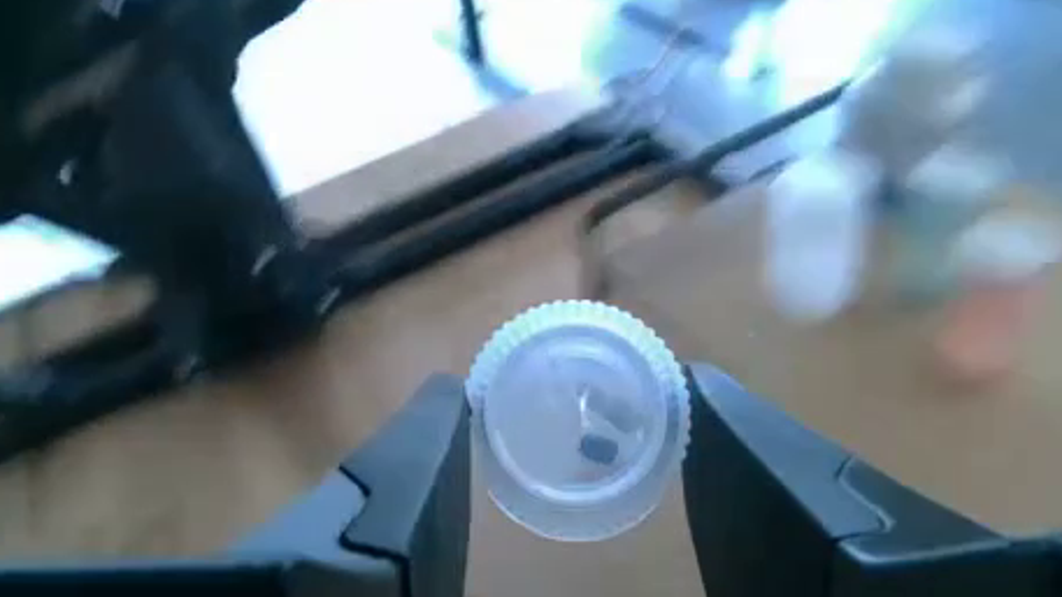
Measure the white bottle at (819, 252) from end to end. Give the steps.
Actual span ≈ 6.8 cm
Edges: (817, 319), (823, 155)
Apparent span = √((823 - 817)² + (319 - 155)²) = 164 px
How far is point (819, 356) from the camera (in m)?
0.303
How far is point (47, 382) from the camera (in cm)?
51.6
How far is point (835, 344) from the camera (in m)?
0.307
